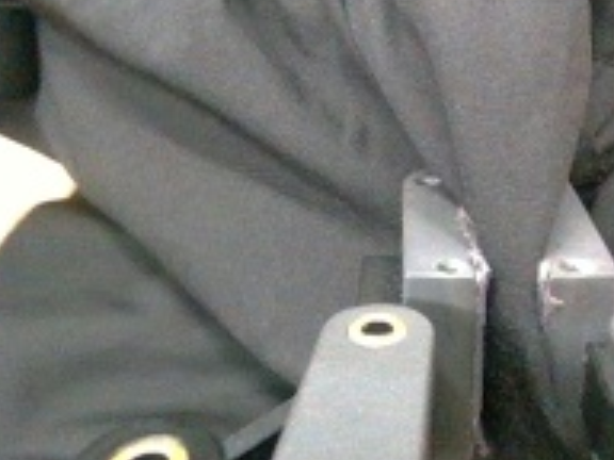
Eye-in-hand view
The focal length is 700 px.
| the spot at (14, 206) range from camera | 28.0 cm |
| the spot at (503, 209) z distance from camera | 8.3 cm |
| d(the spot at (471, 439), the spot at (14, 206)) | 23.9 cm |
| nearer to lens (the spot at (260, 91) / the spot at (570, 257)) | the spot at (570, 257) |
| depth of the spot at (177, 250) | 16.5 cm |
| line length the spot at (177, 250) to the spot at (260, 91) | 4.9 cm |
